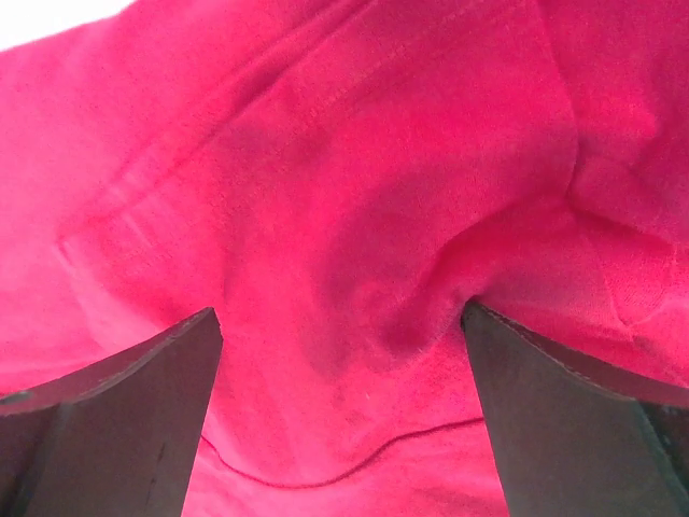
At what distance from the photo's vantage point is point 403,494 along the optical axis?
19.0 cm

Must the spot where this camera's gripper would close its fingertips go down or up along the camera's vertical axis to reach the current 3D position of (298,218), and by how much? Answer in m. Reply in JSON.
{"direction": "up", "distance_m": 0.034}

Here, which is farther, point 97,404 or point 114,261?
point 114,261

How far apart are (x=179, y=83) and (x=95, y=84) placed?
0.030 metres

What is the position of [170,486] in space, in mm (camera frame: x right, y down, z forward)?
(-44, 56, 106)

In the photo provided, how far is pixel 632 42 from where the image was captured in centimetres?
11.2

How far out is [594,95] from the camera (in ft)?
0.403

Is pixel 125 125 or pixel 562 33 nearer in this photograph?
pixel 562 33

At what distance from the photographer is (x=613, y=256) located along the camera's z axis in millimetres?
142

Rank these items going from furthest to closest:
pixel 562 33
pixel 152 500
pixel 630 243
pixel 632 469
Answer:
pixel 630 243 > pixel 562 33 > pixel 152 500 > pixel 632 469

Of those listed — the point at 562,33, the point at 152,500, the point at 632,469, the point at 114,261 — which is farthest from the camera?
the point at 114,261

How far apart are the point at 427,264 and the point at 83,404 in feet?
0.364

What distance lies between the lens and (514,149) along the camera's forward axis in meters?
0.132

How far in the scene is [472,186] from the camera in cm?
13.8

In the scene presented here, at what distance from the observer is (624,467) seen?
0.065 meters

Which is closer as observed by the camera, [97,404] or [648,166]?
[97,404]

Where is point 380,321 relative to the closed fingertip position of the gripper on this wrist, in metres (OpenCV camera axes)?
(0.014, 0.004, 0.008)

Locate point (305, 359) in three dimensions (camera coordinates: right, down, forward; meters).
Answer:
(-0.016, 0.038, 0.170)

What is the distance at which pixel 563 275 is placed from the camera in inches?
5.61

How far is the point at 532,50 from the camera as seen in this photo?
4.75 inches

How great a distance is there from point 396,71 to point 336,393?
123 mm

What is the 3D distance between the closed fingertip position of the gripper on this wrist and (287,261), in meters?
0.029

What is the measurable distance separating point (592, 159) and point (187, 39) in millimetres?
133

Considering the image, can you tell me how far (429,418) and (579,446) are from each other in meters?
0.096

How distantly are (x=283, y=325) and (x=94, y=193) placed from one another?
0.091 meters

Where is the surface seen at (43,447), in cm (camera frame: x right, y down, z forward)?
(-4.5, 2.7, 6.2)

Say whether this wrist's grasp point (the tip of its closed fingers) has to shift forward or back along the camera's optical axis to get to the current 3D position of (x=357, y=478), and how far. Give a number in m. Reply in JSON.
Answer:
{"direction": "forward", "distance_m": 0.041}
